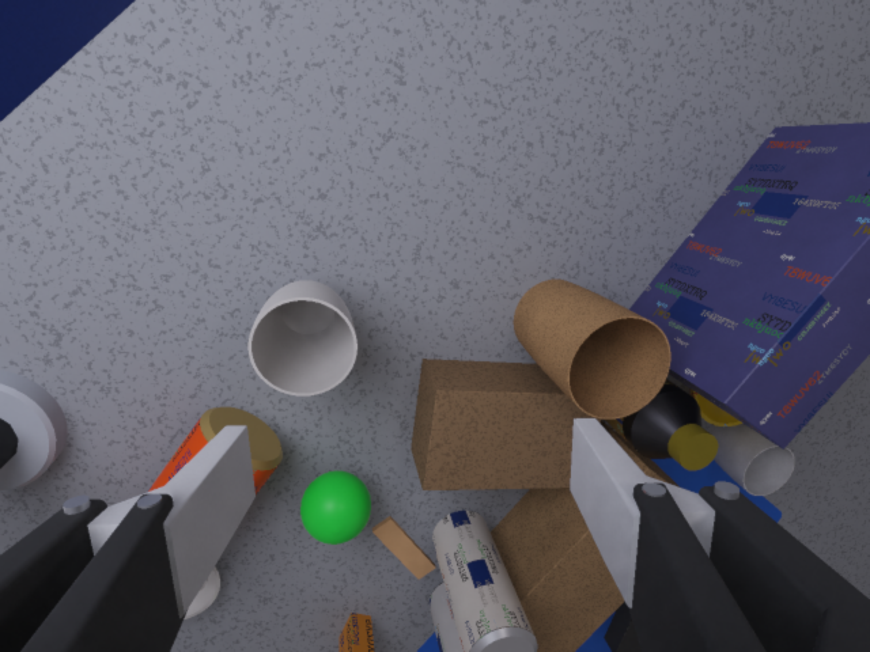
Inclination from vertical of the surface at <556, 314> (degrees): 1 deg
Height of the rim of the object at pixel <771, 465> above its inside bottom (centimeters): 5.6 cm
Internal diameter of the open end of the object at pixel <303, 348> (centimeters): 6.1 cm
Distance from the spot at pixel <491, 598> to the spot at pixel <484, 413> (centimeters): 13.8 cm
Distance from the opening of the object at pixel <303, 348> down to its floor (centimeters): 8.1 cm
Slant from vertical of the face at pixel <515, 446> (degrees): 90 deg
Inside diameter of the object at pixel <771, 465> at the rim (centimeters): 5.1 cm
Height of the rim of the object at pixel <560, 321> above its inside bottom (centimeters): 10.2 cm
